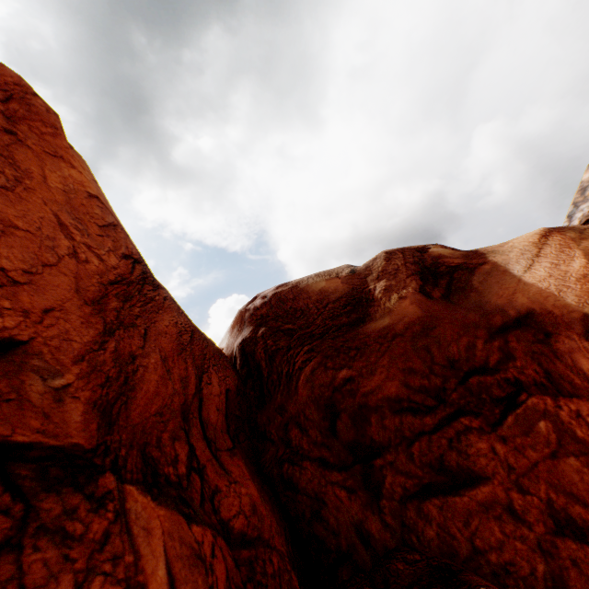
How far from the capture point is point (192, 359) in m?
9.17

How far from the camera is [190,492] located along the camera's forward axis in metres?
5.50

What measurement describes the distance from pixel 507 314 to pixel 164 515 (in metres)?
9.78

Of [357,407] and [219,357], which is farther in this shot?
[219,357]

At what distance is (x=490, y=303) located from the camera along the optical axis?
30.9 ft

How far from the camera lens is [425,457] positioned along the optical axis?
25.0 feet

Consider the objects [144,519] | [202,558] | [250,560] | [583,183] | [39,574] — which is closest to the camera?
[39,574]

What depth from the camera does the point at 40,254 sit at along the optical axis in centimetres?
627

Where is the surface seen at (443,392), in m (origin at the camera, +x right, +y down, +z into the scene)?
(4.04, 2.67, 8.01)

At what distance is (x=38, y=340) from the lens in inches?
206

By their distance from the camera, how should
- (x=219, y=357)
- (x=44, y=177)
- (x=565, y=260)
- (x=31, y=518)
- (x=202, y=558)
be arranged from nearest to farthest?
(x=31, y=518) < (x=202, y=558) < (x=44, y=177) < (x=565, y=260) < (x=219, y=357)

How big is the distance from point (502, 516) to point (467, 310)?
543cm

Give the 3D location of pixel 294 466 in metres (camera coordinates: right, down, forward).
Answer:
(0.01, 5.53, 9.49)

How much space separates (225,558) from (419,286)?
9.16 m

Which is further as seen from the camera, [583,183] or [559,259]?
[583,183]

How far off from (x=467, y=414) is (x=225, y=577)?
637cm

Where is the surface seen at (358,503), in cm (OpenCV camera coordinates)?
(179, 587, 825)

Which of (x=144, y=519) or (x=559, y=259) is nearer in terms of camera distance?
(x=144, y=519)

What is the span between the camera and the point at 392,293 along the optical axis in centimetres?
1085

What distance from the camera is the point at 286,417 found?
10.2 metres

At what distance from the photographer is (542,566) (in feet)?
20.6

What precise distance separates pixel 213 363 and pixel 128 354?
12.3 feet

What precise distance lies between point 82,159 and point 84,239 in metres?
3.26
